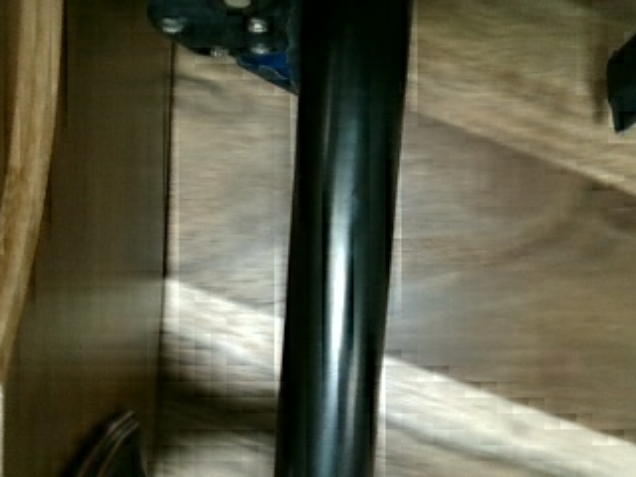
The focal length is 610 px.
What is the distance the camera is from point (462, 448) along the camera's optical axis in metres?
0.198

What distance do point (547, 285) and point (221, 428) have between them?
0.370 feet

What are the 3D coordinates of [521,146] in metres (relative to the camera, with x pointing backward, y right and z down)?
(-0.188, 0.063, -0.029)

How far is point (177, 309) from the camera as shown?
0.632 ft

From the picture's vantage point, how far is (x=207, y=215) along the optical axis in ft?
0.623

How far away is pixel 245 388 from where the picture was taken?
0.642ft

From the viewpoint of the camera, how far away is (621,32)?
7.21 inches

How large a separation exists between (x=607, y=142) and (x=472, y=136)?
0.042m

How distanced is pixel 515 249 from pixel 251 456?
107 millimetres

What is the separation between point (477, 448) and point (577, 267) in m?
0.066

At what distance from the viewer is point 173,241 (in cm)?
19.1

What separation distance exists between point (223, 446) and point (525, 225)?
0.118 m

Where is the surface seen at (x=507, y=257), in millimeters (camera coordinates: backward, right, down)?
(-191, 60, 6)

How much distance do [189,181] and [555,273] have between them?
0.117m

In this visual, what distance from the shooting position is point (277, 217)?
0.190 metres

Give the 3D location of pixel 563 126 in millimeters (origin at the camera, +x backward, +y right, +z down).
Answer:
(-187, 76, -35)

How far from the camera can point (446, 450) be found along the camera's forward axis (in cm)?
19.8

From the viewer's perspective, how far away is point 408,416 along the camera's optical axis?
0.647 ft
